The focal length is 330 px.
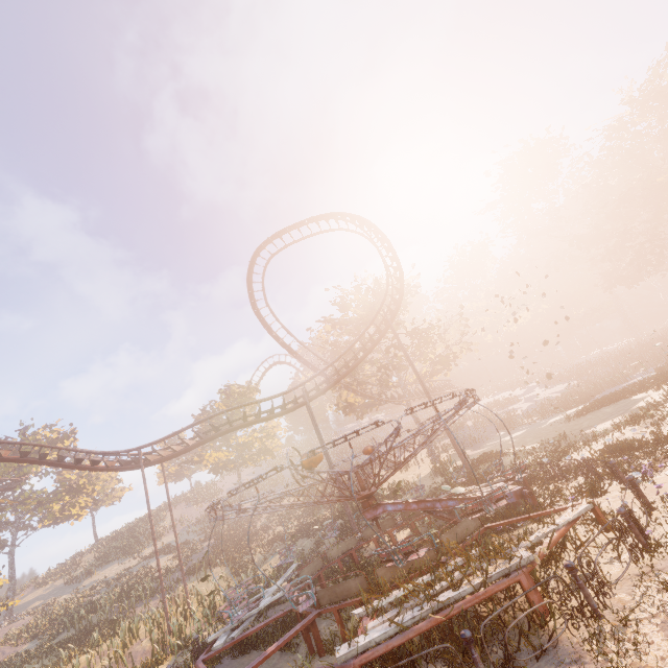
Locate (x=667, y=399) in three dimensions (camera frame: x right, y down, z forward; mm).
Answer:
(15749, 3081, 15773)

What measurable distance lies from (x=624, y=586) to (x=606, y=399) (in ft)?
72.9

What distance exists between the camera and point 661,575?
5145 millimetres

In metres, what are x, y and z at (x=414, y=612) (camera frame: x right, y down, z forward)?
(1.40, 4.83, 5.80)

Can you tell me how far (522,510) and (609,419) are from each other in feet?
41.9

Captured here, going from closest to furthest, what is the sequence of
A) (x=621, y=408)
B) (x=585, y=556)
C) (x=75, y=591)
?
(x=585, y=556) → (x=621, y=408) → (x=75, y=591)

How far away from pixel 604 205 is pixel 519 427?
35.8 meters

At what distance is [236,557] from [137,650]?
36.1ft

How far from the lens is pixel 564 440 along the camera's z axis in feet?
60.9

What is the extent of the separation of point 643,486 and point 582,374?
130 ft

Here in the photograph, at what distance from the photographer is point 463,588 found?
231 inches

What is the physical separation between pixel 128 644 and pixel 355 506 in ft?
46.9

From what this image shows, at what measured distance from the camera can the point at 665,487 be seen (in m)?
8.09

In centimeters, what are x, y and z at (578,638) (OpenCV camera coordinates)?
(345, 429, 471)

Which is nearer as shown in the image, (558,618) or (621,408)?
(558,618)

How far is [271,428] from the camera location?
44.8 meters

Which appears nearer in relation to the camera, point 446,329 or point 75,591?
point 446,329

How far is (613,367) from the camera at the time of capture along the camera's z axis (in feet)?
128

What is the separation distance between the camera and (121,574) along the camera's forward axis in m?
36.9

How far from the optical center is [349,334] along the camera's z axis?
36.8 meters

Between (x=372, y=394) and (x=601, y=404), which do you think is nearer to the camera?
(x=601, y=404)

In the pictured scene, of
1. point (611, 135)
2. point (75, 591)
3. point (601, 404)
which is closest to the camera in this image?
point (601, 404)

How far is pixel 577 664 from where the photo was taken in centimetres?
416
